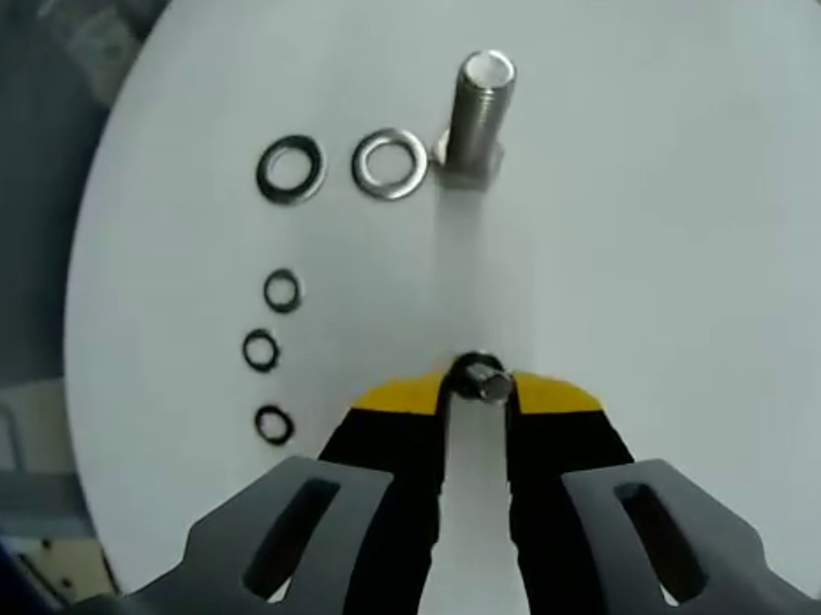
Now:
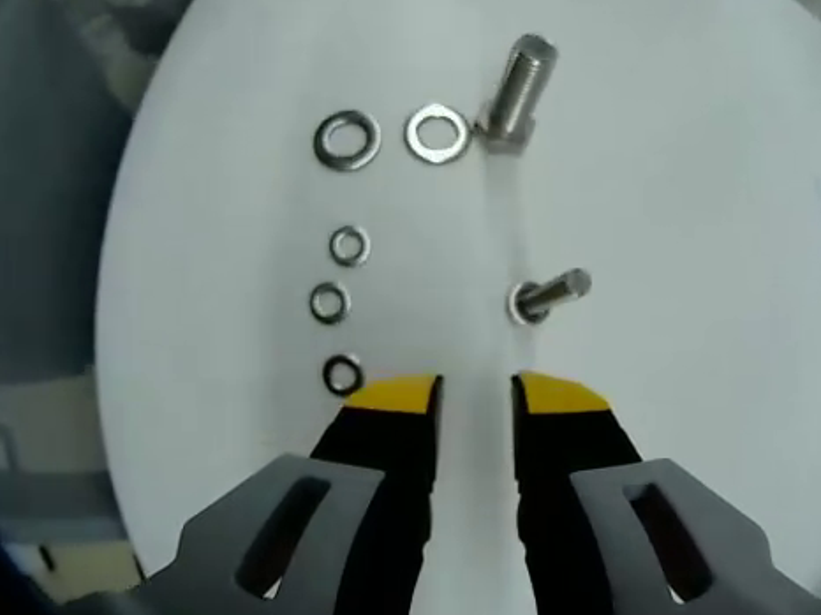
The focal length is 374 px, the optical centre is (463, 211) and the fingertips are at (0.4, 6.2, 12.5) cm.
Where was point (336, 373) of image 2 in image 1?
[266, 420]
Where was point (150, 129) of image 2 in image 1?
[112, 153]
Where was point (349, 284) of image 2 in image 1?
[283, 332]
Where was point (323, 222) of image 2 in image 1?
[259, 262]
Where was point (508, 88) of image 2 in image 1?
[460, 121]
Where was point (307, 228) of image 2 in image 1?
[245, 267]
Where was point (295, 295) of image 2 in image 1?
[231, 337]
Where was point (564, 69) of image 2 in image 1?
[545, 82]
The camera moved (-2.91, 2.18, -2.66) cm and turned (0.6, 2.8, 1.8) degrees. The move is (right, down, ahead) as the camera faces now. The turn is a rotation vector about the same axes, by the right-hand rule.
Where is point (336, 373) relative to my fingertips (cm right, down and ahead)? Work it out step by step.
In image 1: (266, 420)
Lens distortion: too large to triangulate
Depth by eye ≈ 14.4 cm
Right of the camera ≈ -5.5 cm
Down from the camera ≈ 7.0 cm
From the fingertips = (right, down, depth) - fingertips = (-5.5, 7.0, 14.4) - (0.4, 6.2, 12.5) = (-5.9, 0.8, 1.9) cm
Between the fingers? no
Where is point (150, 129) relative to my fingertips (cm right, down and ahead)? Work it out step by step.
In image 1: (112, 153)
Lens distortion: too large to triangulate
Depth by eye ≈ 17.2 cm
Right of the camera ≈ -20.0 cm
Down from the camera ≈ -5.2 cm
From the fingertips = (right, down, depth) - fingertips = (-20.0, -5.2, 17.2) - (0.4, 6.2, 12.5) = (-20.4, -11.4, 4.7) cm
Between the fingers? no
